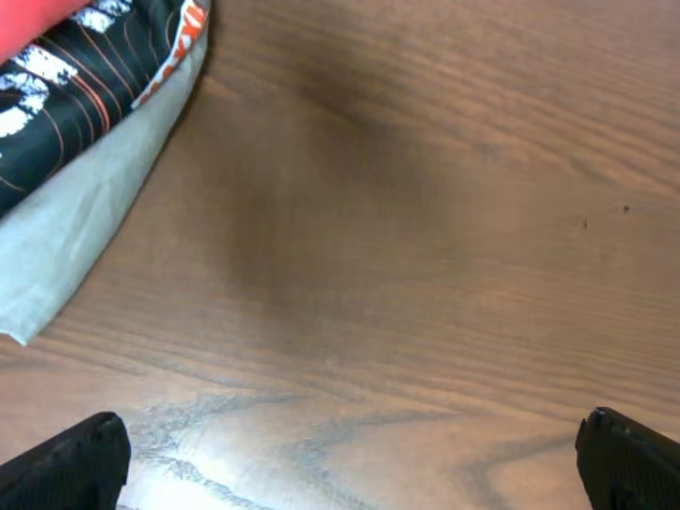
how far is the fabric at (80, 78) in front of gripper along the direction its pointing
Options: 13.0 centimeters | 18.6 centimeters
18.6 centimeters
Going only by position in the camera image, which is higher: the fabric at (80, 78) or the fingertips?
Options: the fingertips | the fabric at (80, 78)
the fabric at (80, 78)
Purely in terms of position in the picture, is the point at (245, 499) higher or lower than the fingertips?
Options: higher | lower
lower
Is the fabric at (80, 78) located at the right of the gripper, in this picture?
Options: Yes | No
No
